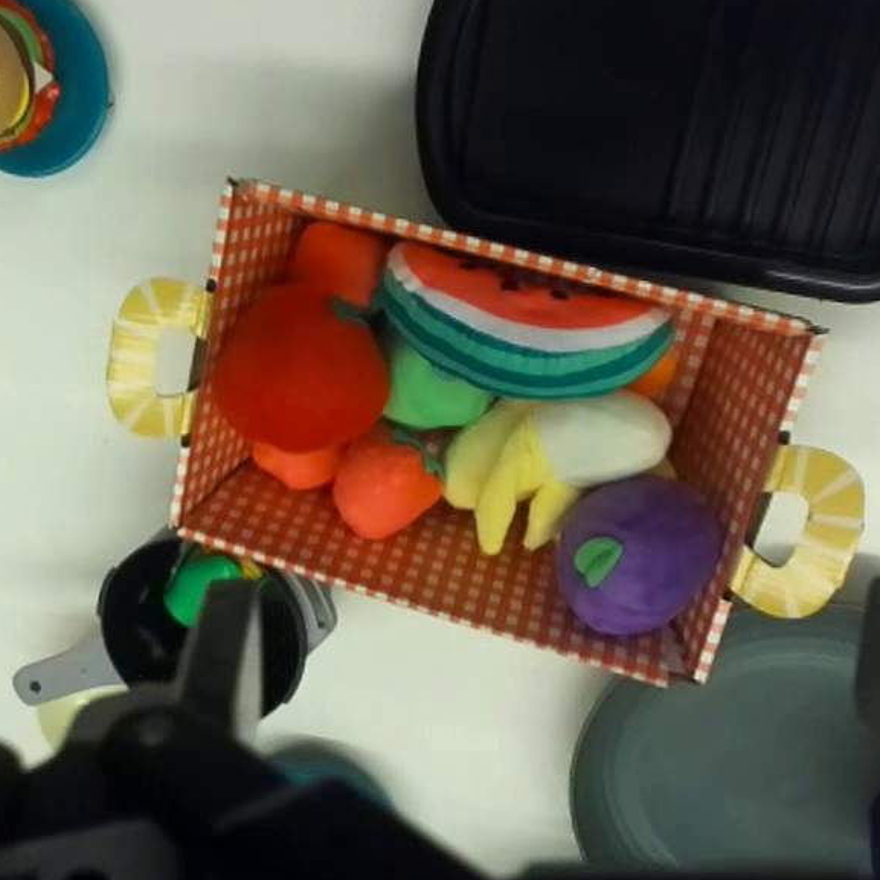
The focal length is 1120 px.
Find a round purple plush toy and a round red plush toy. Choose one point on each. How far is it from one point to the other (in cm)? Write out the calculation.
Round purple plush toy: pixel (638, 554), depth ≈ 49.8 cm
Round red plush toy: pixel (302, 368), depth ≈ 49.9 cm
Gap across the image ≈ 17.1 cm
Depth gap = 49.9 - 49.8 = 0.1 cm
Distance = √(gap across the image² + depth gap²) = √(17.1² + 0.1²) = 17.1 cm
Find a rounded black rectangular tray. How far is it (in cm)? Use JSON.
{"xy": [578, 90], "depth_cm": 54.2}
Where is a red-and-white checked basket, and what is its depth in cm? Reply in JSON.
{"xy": [738, 394], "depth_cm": 51.9}
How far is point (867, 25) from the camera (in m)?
0.503
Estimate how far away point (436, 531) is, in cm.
58.7
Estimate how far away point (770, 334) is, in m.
0.499
